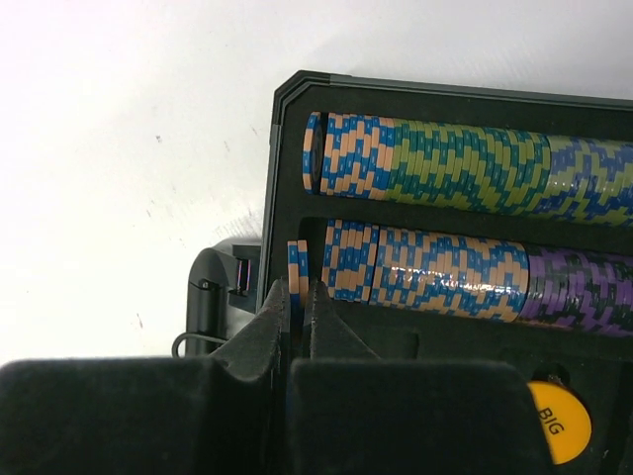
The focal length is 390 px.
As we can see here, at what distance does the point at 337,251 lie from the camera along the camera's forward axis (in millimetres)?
179

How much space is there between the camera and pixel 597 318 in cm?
16.8

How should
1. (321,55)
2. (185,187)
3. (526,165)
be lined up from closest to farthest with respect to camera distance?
(526,165)
(321,55)
(185,187)

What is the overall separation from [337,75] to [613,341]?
18.3 cm

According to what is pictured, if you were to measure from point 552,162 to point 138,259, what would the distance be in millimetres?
248

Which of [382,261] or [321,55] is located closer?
[382,261]

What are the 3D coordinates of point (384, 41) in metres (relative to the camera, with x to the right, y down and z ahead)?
(0.038, -0.117, 0.227)

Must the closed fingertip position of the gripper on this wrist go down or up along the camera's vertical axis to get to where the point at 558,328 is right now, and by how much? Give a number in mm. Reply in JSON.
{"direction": "down", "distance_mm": 21}

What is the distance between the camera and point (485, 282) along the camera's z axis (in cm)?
17.1

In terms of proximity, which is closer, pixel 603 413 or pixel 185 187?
pixel 603 413

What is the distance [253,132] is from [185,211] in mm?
69

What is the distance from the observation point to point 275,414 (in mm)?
62

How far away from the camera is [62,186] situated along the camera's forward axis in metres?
0.263

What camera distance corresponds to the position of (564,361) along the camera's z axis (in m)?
0.200

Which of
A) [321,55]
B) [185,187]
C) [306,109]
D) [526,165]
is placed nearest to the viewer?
[526,165]

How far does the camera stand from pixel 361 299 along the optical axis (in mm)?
185

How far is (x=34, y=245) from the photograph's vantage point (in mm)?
271

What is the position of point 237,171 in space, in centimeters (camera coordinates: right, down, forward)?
(-5.2, -4.3, 24.8)

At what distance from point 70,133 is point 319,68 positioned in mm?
172

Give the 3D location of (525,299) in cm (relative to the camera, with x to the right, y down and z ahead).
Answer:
(9.1, 2.6, 17.0)

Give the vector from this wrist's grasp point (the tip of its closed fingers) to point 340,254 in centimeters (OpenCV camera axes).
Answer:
(1.6, -1.3, 2.9)

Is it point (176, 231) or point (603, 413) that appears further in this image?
point (176, 231)

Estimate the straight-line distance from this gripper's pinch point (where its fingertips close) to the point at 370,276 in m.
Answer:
0.041

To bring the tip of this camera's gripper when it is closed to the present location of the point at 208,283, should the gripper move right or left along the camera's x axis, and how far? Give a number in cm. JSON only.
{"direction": "left", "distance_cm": 6.1}

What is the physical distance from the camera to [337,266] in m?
0.178

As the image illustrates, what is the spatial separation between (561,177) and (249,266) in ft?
0.498
